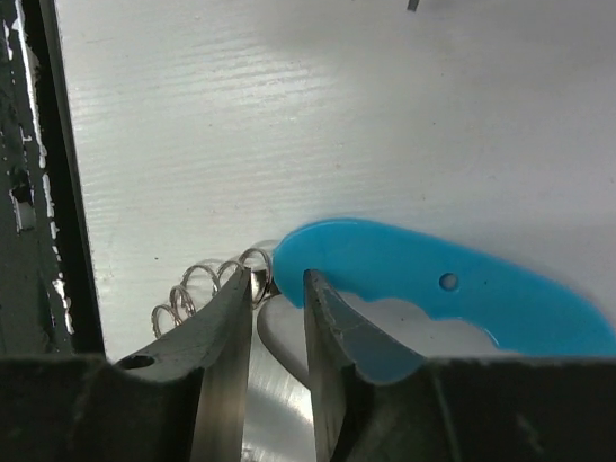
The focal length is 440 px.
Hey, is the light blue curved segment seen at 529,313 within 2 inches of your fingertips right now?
No.

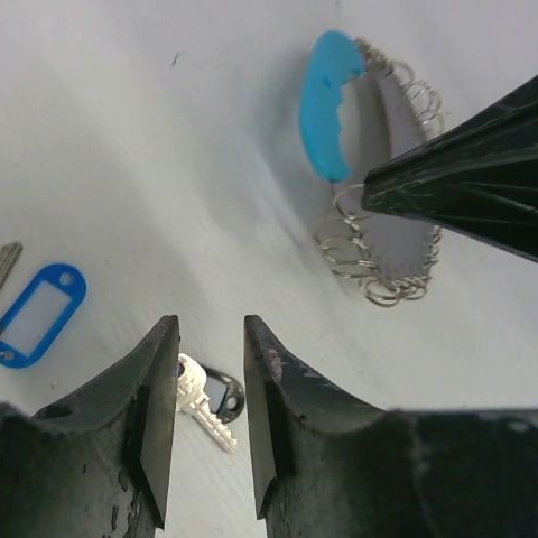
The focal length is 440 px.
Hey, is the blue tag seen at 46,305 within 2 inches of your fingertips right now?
No.

